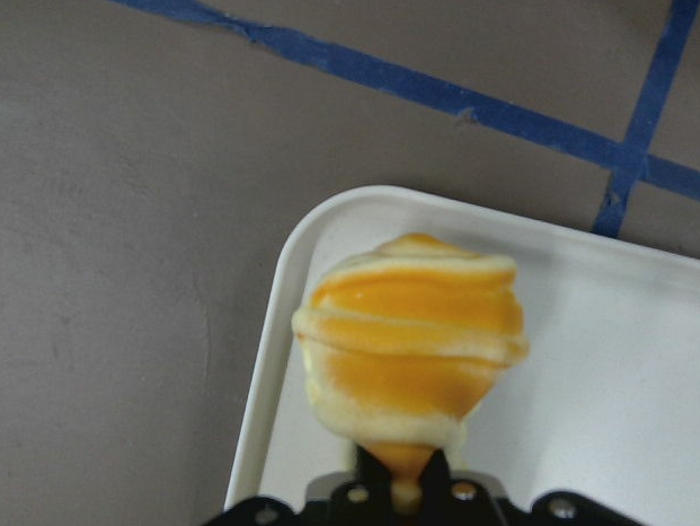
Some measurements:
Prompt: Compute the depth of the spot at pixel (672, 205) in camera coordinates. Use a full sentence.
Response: The distance from the camera to the spot at pixel (672, 205) is 18.7 cm.

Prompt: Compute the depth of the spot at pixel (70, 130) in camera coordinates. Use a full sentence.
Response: The distance from the camera to the spot at pixel (70, 130) is 17.1 cm.

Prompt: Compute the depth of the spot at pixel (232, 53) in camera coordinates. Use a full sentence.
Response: The distance from the camera to the spot at pixel (232, 53) is 17.0 cm.

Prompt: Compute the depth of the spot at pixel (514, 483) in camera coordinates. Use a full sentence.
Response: The distance from the camera to the spot at pixel (514, 483) is 19.4 cm.

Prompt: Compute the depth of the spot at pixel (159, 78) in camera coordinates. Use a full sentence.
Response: The distance from the camera to the spot at pixel (159, 78) is 17.0 cm.

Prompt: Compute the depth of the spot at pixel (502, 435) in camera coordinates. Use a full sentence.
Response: The distance from the camera to the spot at pixel (502, 435) is 19.1 cm.

